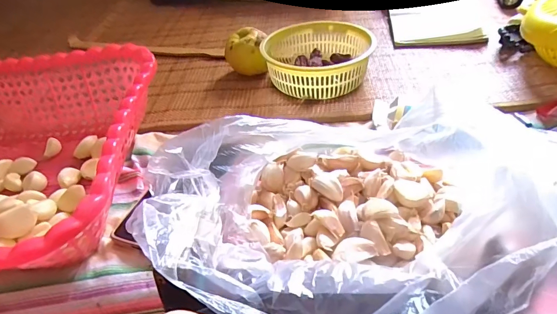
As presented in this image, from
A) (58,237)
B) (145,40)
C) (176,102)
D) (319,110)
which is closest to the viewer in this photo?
(58,237)

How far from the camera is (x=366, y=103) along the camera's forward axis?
48.5cm

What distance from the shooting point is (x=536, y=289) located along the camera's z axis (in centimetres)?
16.6

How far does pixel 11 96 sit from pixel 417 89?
1.762 ft

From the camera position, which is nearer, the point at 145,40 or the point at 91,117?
the point at 91,117

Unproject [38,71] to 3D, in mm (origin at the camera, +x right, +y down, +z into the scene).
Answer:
(-308, -109, 486)

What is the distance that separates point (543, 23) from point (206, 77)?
1.487 ft

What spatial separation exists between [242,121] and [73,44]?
0.567 meters

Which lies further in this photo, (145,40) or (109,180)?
(145,40)

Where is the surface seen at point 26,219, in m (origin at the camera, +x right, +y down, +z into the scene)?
(-0.224, 0.056, 0.337)

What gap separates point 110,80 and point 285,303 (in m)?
0.401

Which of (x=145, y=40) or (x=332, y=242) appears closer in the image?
(x=332, y=242)

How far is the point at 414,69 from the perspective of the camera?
1.776 feet

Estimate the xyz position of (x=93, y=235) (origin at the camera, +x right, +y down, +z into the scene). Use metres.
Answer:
(-0.161, 0.068, 0.328)

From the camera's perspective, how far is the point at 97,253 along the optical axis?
35.7cm

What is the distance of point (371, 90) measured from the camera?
1.669 feet

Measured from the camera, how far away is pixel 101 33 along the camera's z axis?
76.9 centimetres

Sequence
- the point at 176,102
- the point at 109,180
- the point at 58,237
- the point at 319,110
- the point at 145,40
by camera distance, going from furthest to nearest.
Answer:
the point at 145,40, the point at 176,102, the point at 319,110, the point at 109,180, the point at 58,237

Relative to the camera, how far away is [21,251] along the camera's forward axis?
0.268 m

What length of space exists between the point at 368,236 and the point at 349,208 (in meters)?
0.029

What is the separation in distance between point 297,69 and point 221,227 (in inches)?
10.19

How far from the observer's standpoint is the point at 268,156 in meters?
0.362

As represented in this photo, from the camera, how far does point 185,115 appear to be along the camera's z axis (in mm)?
505
